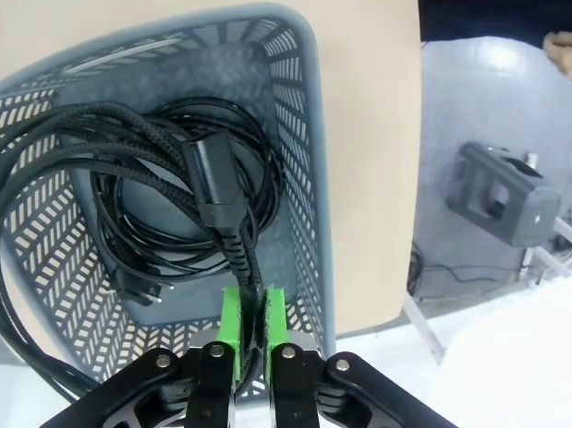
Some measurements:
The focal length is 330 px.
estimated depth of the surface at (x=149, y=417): 3.3 in
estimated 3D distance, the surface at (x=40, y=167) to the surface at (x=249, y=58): 7.6 in
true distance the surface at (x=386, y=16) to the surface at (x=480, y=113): 47.2 in
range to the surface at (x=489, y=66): 43.5 in
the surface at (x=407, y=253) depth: 14.8 in
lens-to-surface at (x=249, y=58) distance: 10.1 in
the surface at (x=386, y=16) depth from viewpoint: 10.1 in
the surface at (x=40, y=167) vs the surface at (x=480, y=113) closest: The surface at (x=40, y=167)
